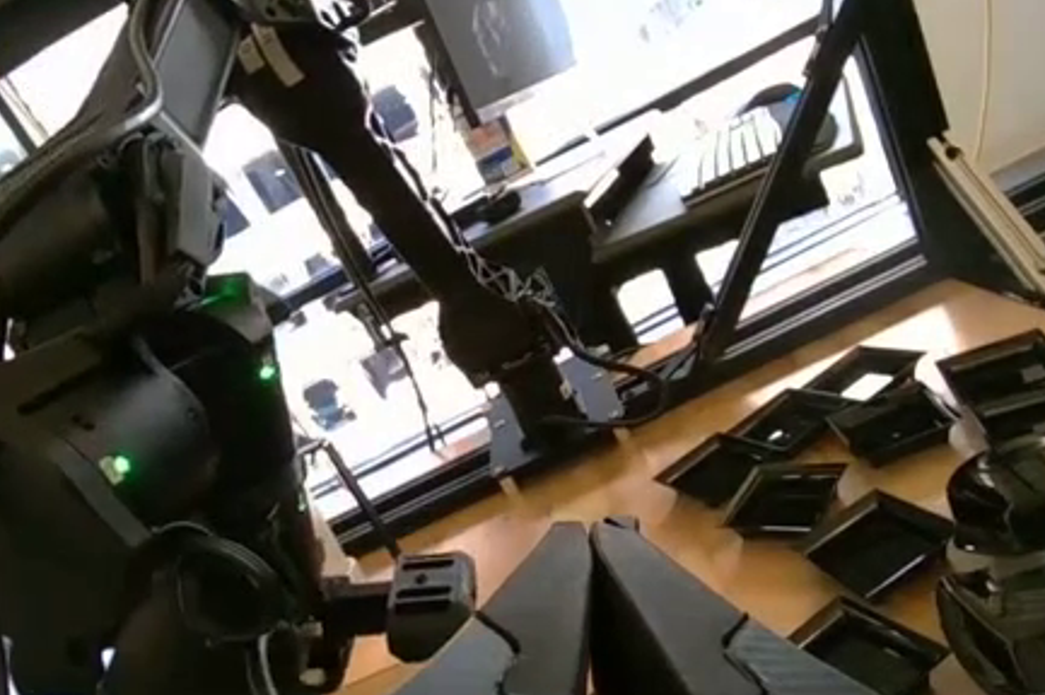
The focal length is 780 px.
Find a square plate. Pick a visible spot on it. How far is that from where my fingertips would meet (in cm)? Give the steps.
Where the fingertips would meet: at (591, 552), depth ~ 11.0 cm
Square plate: at (874, 544), depth ~ 39.0 cm
Forward = object depth - fingertip depth = 39.0 - 11.0 = 28.0 cm
Right of the fingertips ~ 16.9 cm
Down from the fingertips ~ 4.6 cm
Total distance = sqrt(forward**2 + right**2 + down**2) = sqrt(28.0**2 + 16.9**2 + 4.6**2) = 33.0 cm
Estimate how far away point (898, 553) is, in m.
0.376
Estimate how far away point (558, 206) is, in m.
1.061
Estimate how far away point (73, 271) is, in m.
0.285
